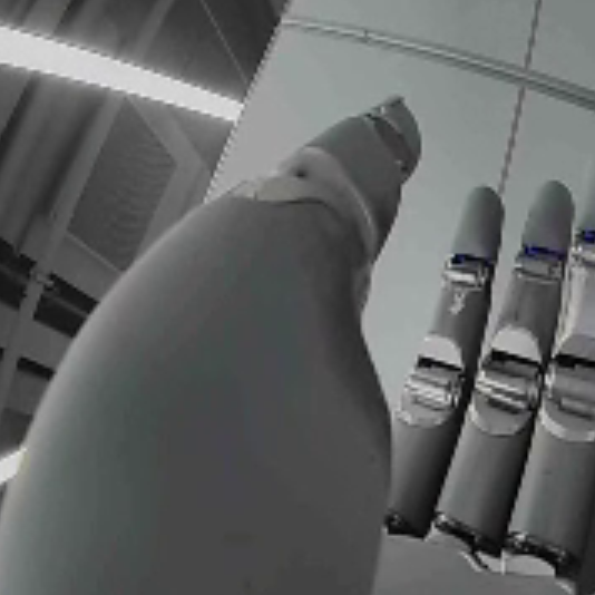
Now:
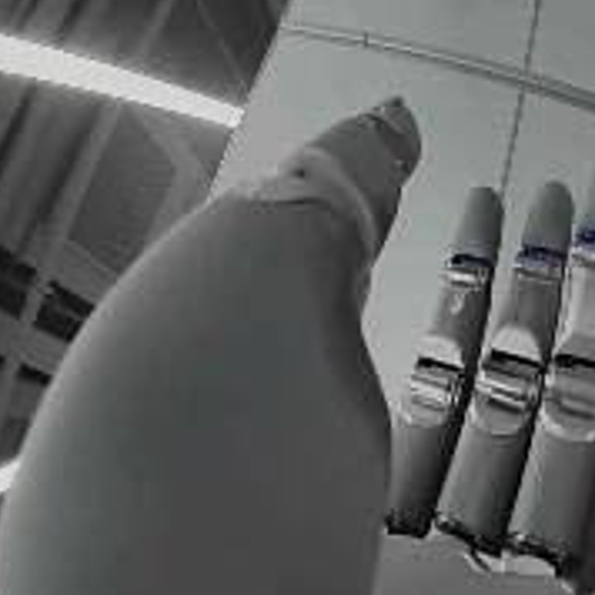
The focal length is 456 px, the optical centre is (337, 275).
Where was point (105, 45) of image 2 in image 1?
[106, 38]
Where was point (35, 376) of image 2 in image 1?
[34, 368]
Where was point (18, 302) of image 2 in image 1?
[17, 294]
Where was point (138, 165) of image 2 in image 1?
[139, 158]
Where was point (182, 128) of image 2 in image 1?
[182, 122]
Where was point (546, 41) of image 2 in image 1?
[546, 40]
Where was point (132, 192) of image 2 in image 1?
[131, 185]
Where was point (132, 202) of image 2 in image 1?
[131, 195]
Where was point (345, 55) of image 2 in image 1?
[346, 50]
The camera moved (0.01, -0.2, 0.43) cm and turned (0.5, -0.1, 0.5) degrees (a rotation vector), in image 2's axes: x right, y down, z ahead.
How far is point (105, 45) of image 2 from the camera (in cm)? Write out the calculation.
Same point in image 1: (106, 38)
Lens distortion: too large to triangulate
Depth ≈ 223.4 cm
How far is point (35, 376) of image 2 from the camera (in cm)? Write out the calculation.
Same point in image 1: (34, 368)
Lens distortion: too large to triangulate
Depth ≈ 241.2 cm
